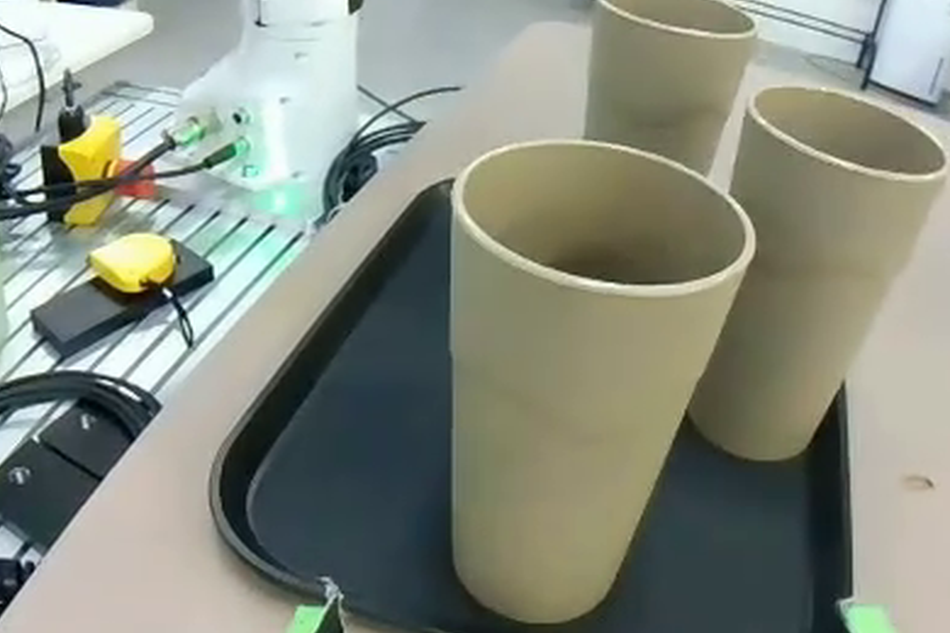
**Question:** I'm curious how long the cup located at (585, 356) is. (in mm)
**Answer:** ~163 millimetres

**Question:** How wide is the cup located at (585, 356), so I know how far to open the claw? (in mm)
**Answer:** ~71 millimetres

